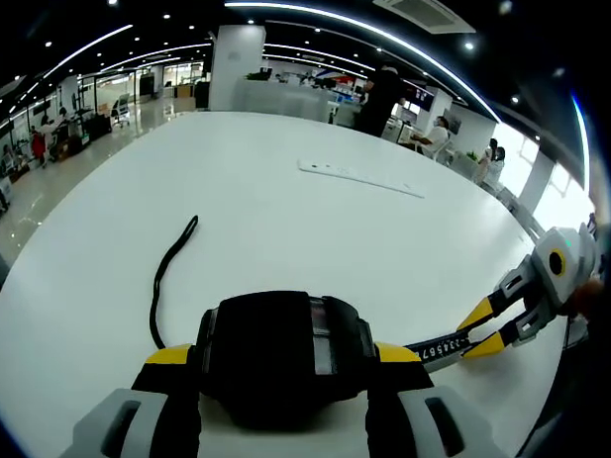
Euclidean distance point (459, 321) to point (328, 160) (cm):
40
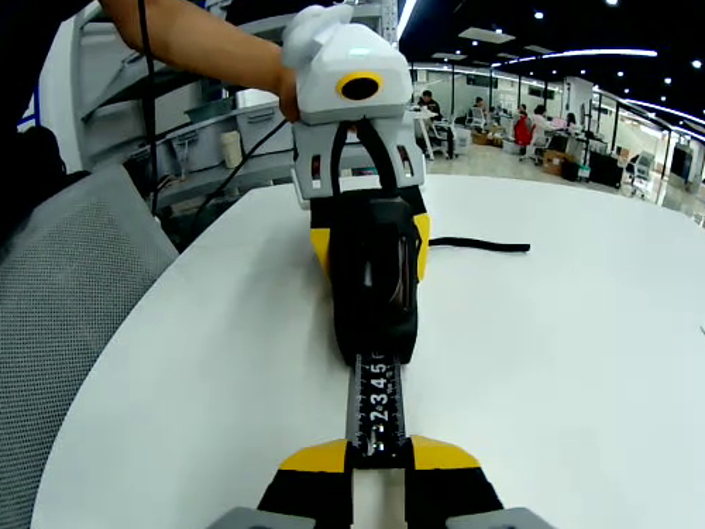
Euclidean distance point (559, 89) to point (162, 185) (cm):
673
